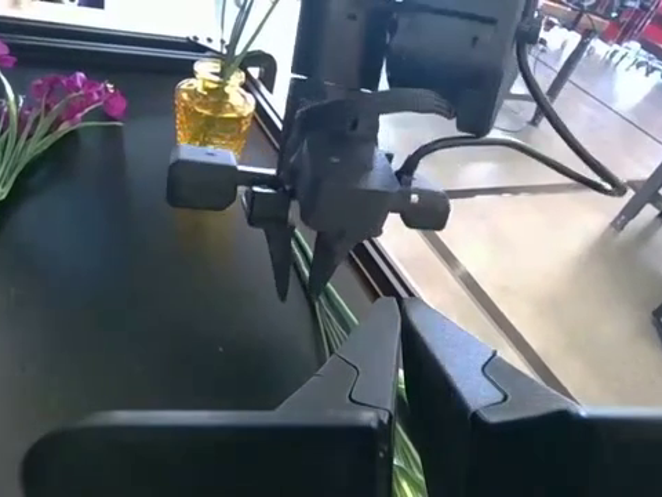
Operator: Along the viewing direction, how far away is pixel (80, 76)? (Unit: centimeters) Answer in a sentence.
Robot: The distance between the lens and pixel (80, 76) is 43.6 cm.
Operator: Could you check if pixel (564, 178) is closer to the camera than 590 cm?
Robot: Yes
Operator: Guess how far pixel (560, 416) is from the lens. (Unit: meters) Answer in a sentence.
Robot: Pixel (560, 416) is at a depth of 0.040 m.
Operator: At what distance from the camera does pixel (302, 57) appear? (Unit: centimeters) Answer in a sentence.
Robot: Pixel (302, 57) is at a depth of 26.1 cm.
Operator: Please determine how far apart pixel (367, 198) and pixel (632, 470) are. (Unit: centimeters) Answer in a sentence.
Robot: Taking depth into account, pixel (367, 198) and pixel (632, 470) are 21.0 cm apart.
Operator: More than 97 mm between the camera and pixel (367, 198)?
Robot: Yes
